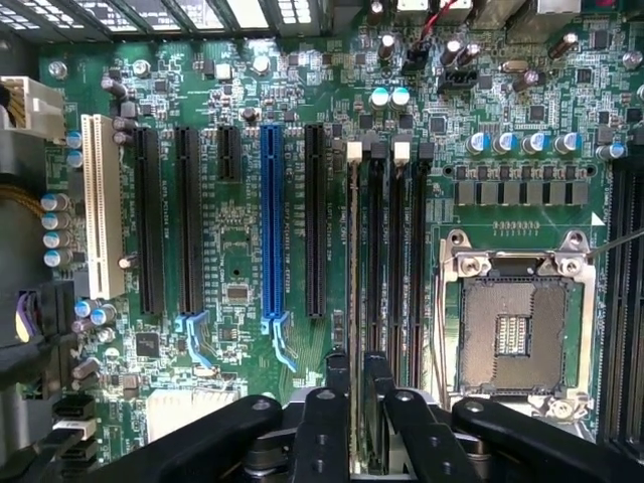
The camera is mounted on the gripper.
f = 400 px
Input: Length of the straight line joining the bare processor socket at (513, 331) and the ram at (354, 303)?
A: 149mm B: 22mm C: 41mm D: 78mm
Output: D
Input: Between the surface at (20, 213) and the surface at (127, 359), what's the distance?
A: 369mm B: 141mm C: 87mm D: 228mm
Output: C
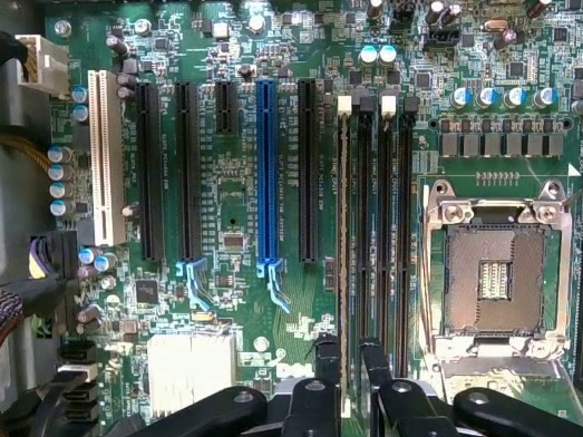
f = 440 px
Input: Length of the straight line joining the surface at (125, 117) and the ram at (343, 234)?
A: 33mm B: 64mm C: 127mm D: 17mm
Output: C
Input: Between the surface at (498, 334) and the surface at (159, 242), what's the distance?
A: 293mm B: 757mm C: 182mm D: 471mm
Output: C
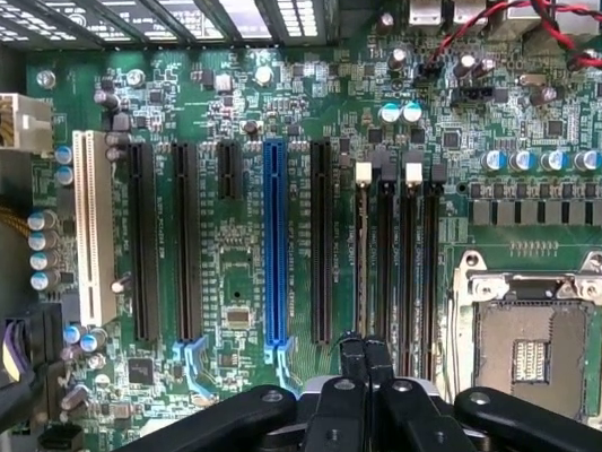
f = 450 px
Input: Length of the straight line joining the motherboard at (244, 110) and the surface at (560, 77)?
A: 230mm B: 377mm C: 140mm
Output: C
Input: Between the surface at (253, 274) and the open processor socket at (532, 336), what's the distance?
A: 44mm B: 130mm C: 26mm D: 76mm
Output: B
